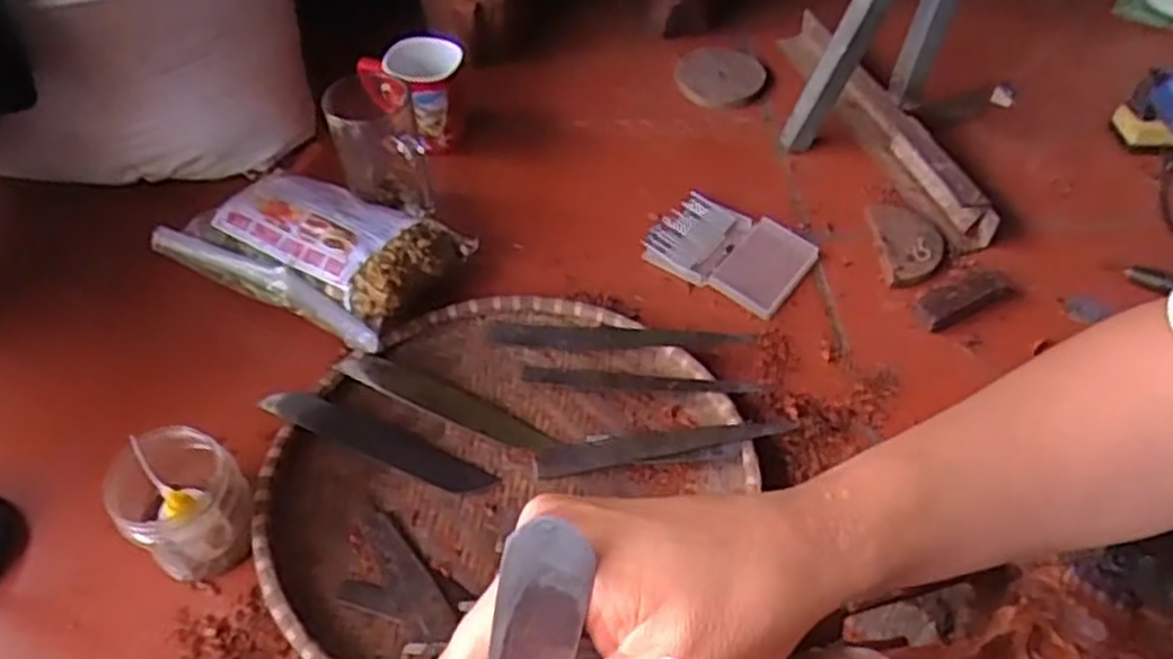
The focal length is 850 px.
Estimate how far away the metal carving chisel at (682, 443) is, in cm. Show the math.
Endpoints: (536, 465), (796, 424)
Actual size ≈ 19.2 cm
Size in the image = √((796 − 536)² + (465 − 424)²) = 263 px
Distance from the camera = focal length × actual size ÷ size in the image = 850 × 19.2 ÷ 263 = 62.1 cm
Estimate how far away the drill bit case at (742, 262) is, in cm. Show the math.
Endpoints: (660, 217), (798, 285)
Actual size ≈ 13.8 cm
Size in the image = √((798 − 660)² + (285 − 217)²) = 154 px
Distance from the camera = focal length × actual size ÷ size in the image = 850 × 13.8 ÷ 154 = 76.2 cm
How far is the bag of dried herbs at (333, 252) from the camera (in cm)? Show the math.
Endpoints: (151, 235), (476, 248)
Actual size ≈ 27.8 cm
Size in the image = √((476 − 151)² + (248 − 235)²) = 325 px
Distance from the camera = focal length × actual size ÷ size in the image = 850 × 27.8 ÷ 325 = 72.7 cm
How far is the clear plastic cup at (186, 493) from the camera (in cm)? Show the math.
Endpoints: (178, 425), (180, 581)
Actual size ≈ 10.2 cm
Size in the image = √((180 − 178)² + (581 − 425)²) = 156 px
Distance from the camera = focal length × actual size ÷ size in the image = 850 × 10.2 ÷ 156 = 55.6 cm
